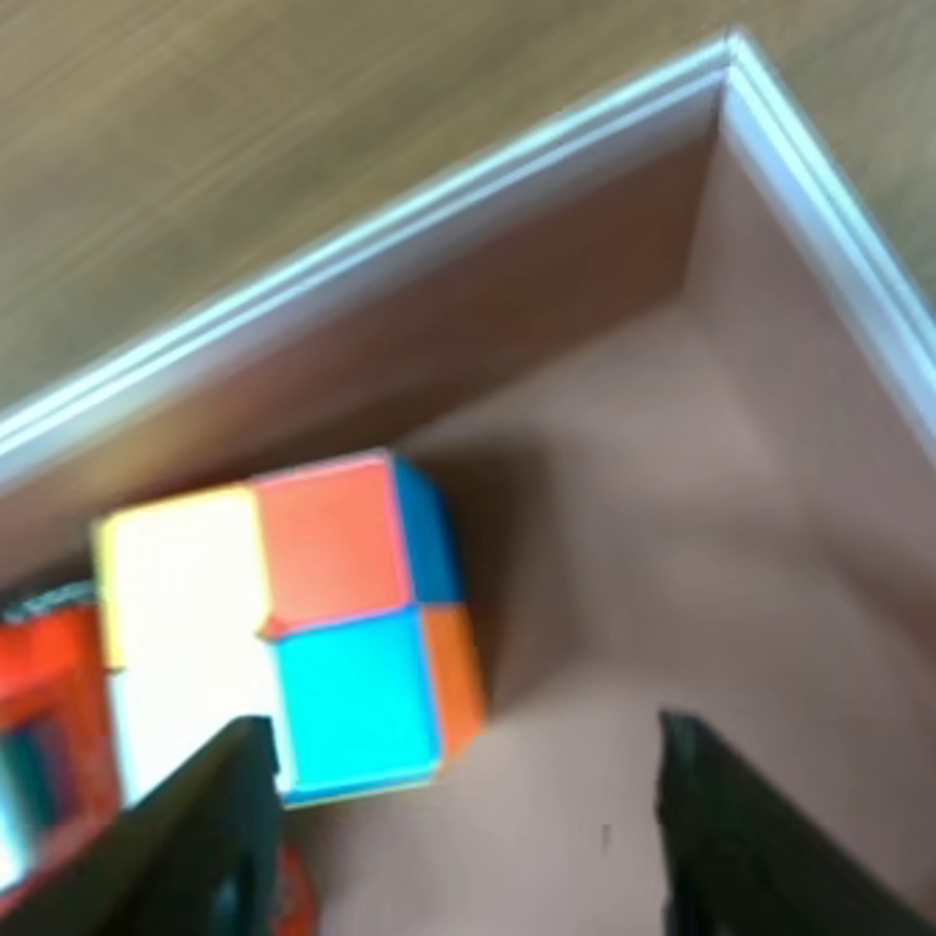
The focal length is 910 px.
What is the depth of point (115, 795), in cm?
14.9
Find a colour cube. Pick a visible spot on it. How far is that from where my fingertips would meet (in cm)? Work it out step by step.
Where the fingertips would meet: pixel (467, 757), depth ≈ 9.5 cm
Colour cube: pixel (285, 614), depth ≈ 15.2 cm
Ahead = object depth - fingertip depth = 15.2 - 9.5 = 5.7 cm
Right of the fingertips ≈ -3.1 cm
Down from the fingertips ≈ -0.4 cm
Total distance = √(ahead² + right² + down²) = √(5.7² + (-3.1)² + (-0.4)²) = 6.5 cm
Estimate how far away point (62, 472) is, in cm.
14.0
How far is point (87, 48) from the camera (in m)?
0.242
